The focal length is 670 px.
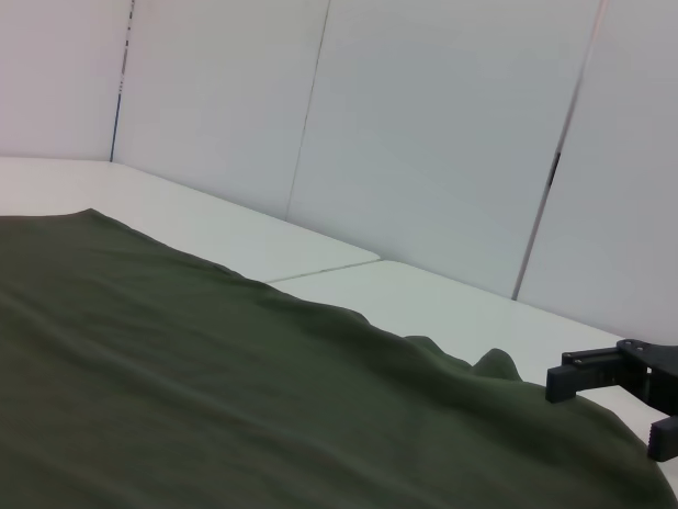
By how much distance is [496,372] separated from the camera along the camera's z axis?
20.95 inches

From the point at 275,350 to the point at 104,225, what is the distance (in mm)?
331

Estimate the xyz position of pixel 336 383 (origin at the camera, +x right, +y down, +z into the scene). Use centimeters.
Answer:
(-0.2, 9.2, 47.4)

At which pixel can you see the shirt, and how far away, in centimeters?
(205,394), 42.3 centimeters

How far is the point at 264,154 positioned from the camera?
1.011 meters

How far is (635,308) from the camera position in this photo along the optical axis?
786 mm

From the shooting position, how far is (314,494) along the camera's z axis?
345 millimetres

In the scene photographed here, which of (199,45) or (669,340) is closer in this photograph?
(669,340)

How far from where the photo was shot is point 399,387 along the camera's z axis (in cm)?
48.5

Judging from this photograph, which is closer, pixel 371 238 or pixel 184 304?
pixel 184 304

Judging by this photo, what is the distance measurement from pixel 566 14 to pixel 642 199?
22.9cm

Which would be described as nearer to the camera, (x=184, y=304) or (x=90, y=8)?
(x=184, y=304)

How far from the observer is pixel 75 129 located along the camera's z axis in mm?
1079

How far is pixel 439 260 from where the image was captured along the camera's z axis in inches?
35.27

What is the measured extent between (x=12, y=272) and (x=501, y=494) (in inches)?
16.22

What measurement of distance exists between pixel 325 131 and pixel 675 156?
0.446m

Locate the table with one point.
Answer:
(425, 297)

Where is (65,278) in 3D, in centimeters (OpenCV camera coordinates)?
(-23.0, 2.0, 56.3)

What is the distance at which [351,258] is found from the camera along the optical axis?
875mm
